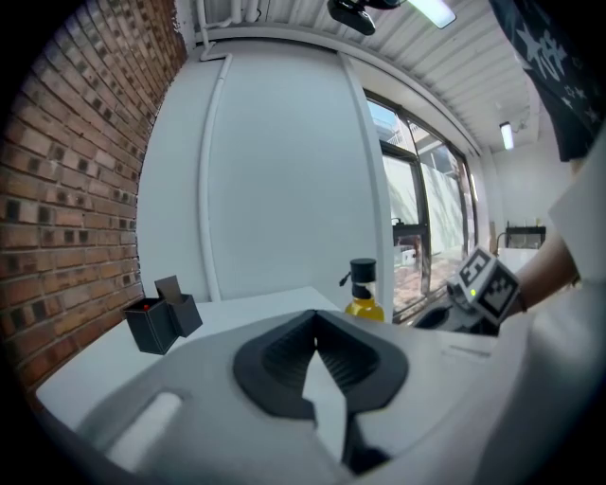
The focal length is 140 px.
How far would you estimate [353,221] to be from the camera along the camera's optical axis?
0.72 m

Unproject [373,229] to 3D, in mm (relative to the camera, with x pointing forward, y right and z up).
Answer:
(754, 365, 59)

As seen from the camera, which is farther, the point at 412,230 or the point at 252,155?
the point at 412,230

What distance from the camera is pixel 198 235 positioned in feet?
1.67

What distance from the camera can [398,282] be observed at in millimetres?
1270

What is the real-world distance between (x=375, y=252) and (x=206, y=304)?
33.82 inches

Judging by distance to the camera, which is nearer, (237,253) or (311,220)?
(237,253)

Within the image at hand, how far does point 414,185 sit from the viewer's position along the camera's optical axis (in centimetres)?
127.6

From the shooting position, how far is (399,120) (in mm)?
1246

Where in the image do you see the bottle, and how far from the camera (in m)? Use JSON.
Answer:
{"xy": [363, 294], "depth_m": 0.159}

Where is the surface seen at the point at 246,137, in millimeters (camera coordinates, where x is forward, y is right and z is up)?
(562, -294, 489)

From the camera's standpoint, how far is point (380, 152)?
2.432 feet

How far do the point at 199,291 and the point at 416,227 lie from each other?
1708 millimetres

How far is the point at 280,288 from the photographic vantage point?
2.019 feet

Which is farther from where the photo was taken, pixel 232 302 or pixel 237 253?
pixel 237 253

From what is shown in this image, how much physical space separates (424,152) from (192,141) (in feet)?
7.84

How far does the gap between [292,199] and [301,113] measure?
519 millimetres

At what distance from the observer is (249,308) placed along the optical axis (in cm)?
46.1
